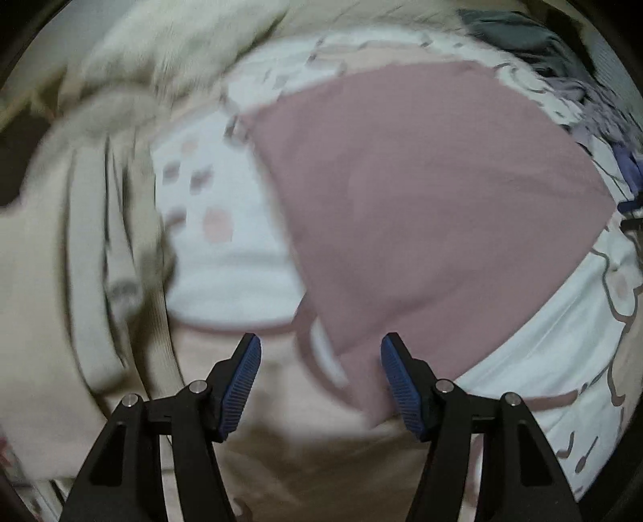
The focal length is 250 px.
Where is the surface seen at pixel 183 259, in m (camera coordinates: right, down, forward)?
(-0.113, -0.012, 0.185)

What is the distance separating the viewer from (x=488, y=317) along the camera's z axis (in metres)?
0.140

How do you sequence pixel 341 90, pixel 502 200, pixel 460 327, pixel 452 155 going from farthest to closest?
pixel 341 90 → pixel 452 155 → pixel 502 200 → pixel 460 327

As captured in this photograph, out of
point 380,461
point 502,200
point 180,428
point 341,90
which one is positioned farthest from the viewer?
point 341,90

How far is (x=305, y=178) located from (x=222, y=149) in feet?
0.386

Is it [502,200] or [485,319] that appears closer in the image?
[485,319]

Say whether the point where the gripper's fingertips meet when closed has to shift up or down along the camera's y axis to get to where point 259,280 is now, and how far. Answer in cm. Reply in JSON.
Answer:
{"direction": "up", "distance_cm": 3.0}

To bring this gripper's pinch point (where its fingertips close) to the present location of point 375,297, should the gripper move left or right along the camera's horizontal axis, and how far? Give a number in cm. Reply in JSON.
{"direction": "right", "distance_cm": 3.7}

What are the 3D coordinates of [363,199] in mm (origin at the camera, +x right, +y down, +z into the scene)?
(36, -59, 188)

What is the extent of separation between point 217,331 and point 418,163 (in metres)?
0.217

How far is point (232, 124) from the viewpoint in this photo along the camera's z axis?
0.254 m

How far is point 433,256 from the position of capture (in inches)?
6.39

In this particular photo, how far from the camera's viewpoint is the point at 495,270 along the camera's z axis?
151mm

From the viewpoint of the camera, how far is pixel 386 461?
11.4 cm

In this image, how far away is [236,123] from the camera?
0.254m

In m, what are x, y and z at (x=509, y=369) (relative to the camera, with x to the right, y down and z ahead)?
(0.132, 0.066, 0.123)

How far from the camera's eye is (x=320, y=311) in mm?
158

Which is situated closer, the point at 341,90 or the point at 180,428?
the point at 180,428

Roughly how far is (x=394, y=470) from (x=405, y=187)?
0.208 meters

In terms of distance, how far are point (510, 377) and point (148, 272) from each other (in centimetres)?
26.2

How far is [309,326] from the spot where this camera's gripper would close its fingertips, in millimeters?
26

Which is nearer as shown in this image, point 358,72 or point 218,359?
point 218,359

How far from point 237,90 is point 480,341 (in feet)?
1.426

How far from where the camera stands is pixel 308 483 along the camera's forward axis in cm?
11.2

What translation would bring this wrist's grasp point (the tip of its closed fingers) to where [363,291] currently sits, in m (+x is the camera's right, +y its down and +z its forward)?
(0.029, -0.024, 0.028)

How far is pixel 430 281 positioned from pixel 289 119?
0.229 metres

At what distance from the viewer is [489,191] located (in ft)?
0.574
